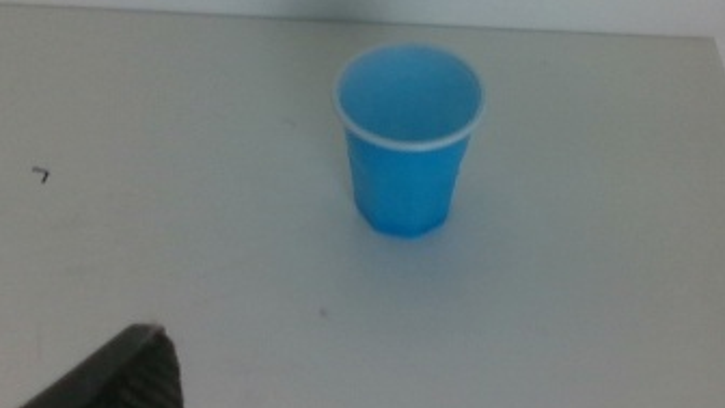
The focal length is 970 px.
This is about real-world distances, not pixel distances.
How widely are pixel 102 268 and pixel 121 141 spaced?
0.086 meters

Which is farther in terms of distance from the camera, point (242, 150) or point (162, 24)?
point (162, 24)

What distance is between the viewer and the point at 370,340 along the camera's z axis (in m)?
0.456

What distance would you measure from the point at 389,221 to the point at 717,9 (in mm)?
259

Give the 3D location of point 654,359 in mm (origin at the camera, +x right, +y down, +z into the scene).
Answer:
(135, 72, 449)

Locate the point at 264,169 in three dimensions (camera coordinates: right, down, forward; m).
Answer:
(-0.052, -0.019, 0.526)

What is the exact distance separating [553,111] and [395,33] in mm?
114

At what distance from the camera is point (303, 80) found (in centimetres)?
57.3

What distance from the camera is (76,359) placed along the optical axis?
45.1 centimetres

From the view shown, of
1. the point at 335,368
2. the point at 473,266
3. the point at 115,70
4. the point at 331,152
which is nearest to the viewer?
the point at 335,368

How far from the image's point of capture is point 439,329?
460 mm

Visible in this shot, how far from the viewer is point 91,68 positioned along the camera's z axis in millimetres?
579

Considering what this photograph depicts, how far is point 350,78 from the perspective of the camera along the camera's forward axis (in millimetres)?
459

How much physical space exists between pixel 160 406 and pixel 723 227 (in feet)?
1.458

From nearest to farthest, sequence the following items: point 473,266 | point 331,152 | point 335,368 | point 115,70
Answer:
point 335,368
point 473,266
point 331,152
point 115,70

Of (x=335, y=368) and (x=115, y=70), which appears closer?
(x=335, y=368)

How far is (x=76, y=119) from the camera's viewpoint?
1.806 feet

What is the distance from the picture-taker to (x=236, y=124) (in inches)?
21.63

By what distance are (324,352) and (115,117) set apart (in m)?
0.193

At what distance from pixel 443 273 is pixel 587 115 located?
0.473 ft

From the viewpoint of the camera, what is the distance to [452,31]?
60.5cm

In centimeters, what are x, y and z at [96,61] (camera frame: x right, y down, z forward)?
(-15.6, -8.4, 58.1)

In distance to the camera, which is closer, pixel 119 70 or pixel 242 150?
pixel 242 150
